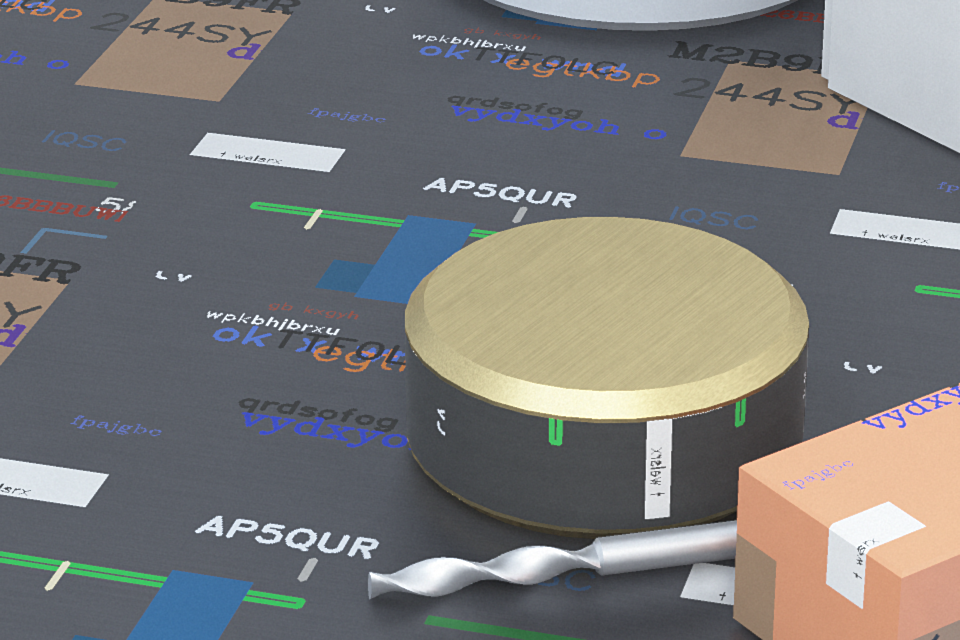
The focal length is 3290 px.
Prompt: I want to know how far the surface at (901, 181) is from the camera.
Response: 0.818m

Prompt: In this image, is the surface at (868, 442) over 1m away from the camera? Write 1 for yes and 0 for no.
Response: 0

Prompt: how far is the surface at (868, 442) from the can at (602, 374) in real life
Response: 0.059m

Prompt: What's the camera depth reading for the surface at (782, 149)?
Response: 0.835m

